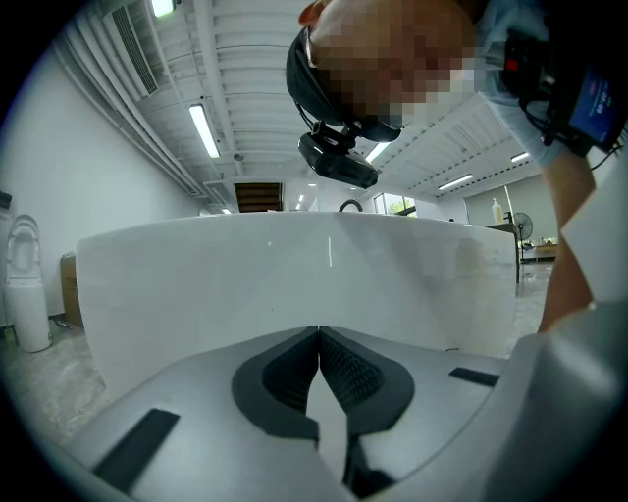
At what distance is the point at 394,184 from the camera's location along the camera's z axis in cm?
447.2

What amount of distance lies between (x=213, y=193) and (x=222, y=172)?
2.667ft

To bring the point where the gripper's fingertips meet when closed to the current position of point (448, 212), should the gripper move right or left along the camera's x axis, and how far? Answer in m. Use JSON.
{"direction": "right", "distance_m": 5.328}

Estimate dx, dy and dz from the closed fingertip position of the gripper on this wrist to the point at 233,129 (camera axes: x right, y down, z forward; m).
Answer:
(-1.537, -2.308, 1.914)

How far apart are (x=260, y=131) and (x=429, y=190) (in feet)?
19.484

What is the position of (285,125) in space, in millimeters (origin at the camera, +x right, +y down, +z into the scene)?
(-572, -2306, 2141)

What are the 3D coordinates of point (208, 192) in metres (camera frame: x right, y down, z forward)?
(-3.144, -1.758, 3.566)

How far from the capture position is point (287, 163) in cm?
332.1

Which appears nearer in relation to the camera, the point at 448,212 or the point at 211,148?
the point at 211,148

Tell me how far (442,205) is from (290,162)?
607.7 centimetres

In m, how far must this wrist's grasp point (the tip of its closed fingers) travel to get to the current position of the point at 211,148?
3.247

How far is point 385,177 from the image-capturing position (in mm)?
3967

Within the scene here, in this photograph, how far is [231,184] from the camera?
3493 millimetres

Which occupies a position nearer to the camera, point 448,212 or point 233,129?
point 233,129

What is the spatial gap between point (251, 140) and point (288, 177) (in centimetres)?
136.6

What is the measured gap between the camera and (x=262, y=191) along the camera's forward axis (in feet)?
13.452

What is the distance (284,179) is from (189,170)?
96.69 inches

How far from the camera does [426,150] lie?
2.643 m

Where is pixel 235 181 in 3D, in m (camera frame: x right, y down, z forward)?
(-2.136, -1.863, 3.363)

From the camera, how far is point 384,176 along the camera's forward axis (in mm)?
3827

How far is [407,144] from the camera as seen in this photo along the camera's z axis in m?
2.578

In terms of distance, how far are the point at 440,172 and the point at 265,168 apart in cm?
510.9

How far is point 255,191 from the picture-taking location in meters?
4.033
